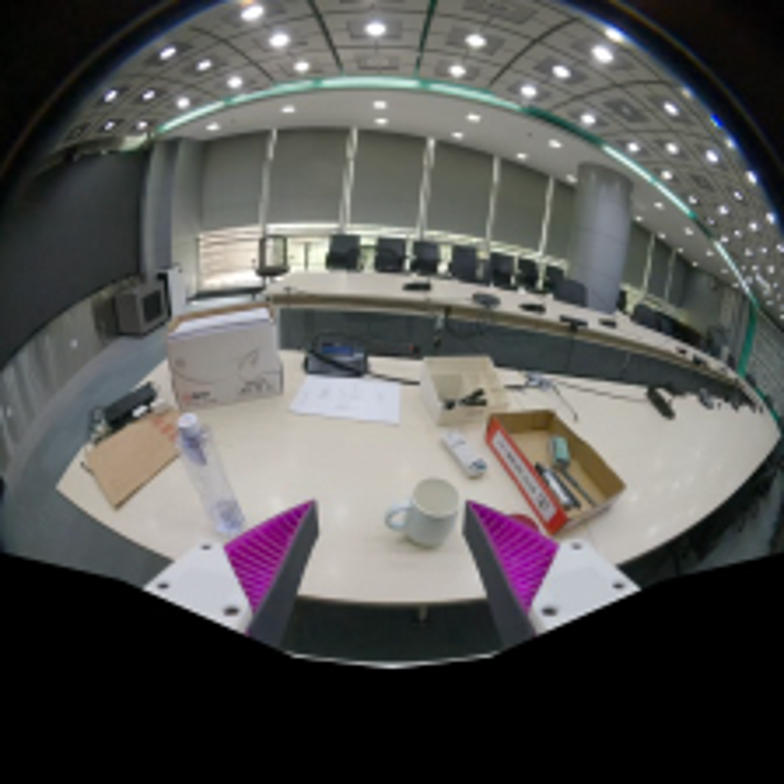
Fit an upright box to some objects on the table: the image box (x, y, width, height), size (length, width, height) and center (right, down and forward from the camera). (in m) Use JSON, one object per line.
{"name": "clear plastic bottle", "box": [178, 413, 67, 123], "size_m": [0.061, 0.042, 0.236], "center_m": [-0.273, 0.150, 0.393]}
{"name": "white ceramic mug", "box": [385, 480, 73, 66], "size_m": [0.114, 0.082, 0.102], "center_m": [0.048, 0.207, 0.484]}

